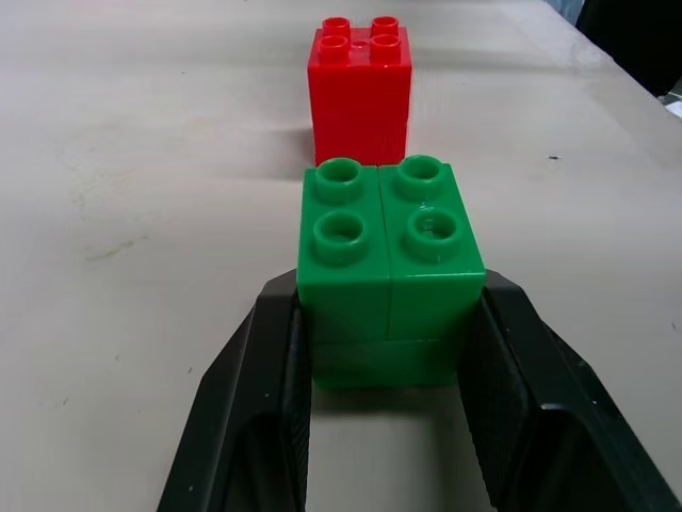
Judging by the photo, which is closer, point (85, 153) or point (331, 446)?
point (331, 446)

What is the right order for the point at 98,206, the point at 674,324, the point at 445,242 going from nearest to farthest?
the point at 445,242
the point at 674,324
the point at 98,206

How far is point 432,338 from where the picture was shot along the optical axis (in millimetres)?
83

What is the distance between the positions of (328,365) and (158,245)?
2.74 inches

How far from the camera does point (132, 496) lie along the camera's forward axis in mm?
79

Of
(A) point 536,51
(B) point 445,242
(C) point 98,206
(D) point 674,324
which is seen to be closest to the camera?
(B) point 445,242

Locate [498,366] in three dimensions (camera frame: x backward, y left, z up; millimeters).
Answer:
(-68, -25, -18)

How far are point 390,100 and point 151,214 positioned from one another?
8.6 centimetres

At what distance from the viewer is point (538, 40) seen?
23.7cm

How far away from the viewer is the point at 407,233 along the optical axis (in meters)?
0.076

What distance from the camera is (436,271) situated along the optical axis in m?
0.072

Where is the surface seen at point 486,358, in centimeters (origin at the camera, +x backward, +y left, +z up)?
(-7.3, -2.5, -1.8)

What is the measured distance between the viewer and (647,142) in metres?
0.162

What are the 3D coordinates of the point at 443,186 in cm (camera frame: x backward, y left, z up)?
(-8.9, -2.2, 1.5)

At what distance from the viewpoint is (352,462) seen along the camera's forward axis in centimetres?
8.0

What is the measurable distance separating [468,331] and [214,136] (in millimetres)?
133

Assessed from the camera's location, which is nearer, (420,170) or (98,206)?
(420,170)

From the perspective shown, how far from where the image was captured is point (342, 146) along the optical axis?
5.77 inches

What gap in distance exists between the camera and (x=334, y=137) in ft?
0.474

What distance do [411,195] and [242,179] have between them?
0.082 metres

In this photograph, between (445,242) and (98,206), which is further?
(98,206)

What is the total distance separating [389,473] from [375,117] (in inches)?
4.18

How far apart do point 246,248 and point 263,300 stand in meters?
0.050
